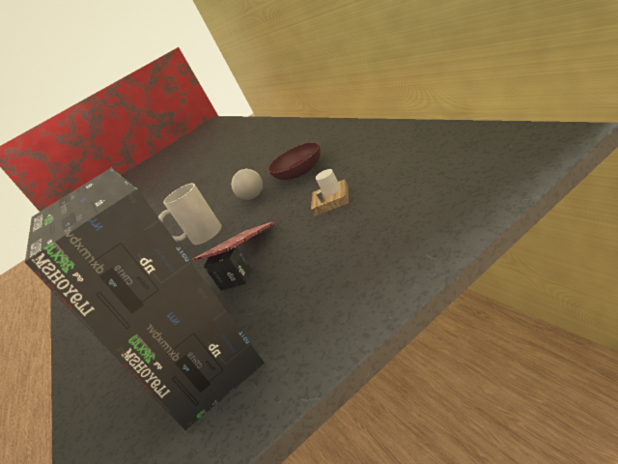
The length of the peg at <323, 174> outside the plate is 1.3 inches.
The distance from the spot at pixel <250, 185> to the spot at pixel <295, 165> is 4.1 inches.
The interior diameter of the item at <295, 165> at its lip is 4.7 inches.
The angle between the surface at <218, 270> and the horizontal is 90°.
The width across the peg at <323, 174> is 1.3 inches.
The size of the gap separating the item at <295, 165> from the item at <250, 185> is 0.9 inches.
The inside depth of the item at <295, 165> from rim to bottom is 1.1 inches.
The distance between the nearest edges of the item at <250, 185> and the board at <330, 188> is 6.6 inches.
